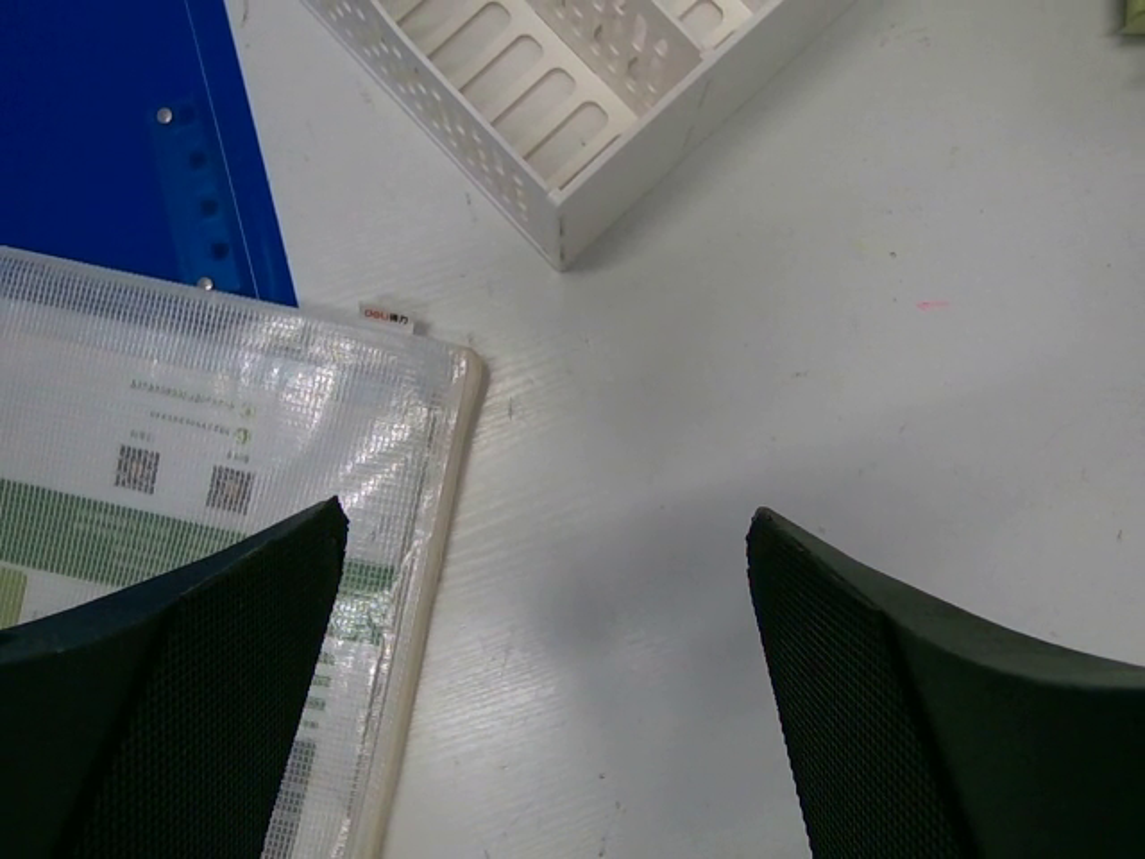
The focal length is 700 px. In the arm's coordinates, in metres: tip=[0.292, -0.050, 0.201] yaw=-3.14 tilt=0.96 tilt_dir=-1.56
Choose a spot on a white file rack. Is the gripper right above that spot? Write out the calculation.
White file rack: pixel (573, 126)
Where the gripper would land: (562, 500)
Error right in the picture ≈ 0.002 m
Error up in the picture ≈ 0.185 m
Picture right, in the arm's axes = (cos(yaw), sin(yaw)) = (cos(-3.14), sin(-3.14)) = (-1.000, -0.002)
Picture up, in the arm's axes = (-sin(yaw), cos(yaw)) = (0.002, -1.000)
Move = error right * picture right + error up * picture up = 0.002 * (-1.000, -0.002) + 0.185 * (0.002, -1.000) = (-0.002, -0.185) m
Goal = tip + move = (0.292, -0.050) + (-0.002, -0.185) = (0.290, -0.235) m
Length of the move = sqrt((-0.002)^2 + (-0.185)^2) = 0.185 m
Lined up (within 0.02 m)? 0.185 >= 0.02, so no
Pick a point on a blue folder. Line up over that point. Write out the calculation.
Blue folder: pixel (108, 145)
Where the gripper would land: (562, 500)
Error right in the picture ≈ -0.224 m
Error up in the picture ≈ 0.168 m
Picture right, in the arm's axes = (cos(yaw), sin(yaw)) = (cos(-3.14), sin(-3.14)) = (-1.000, -0.002)
Picture up, in the arm's axes = (-sin(yaw), cos(yaw)) = (0.002, -1.000)
Move = error right * picture right + error up * picture up = -0.224 * (-1.000, -0.002) + 0.168 * (0.002, -1.000) = (0.224, -0.168) m
Goal = tip + move = (0.292, -0.050) + (0.224, -0.168) = (0.516, -0.218) m
Length of the move = sqrt(0.224^2 + (-0.168)^2) = 0.280 m
Already lined up (within 0.02 m)? 0.280 >= 0.02, so no
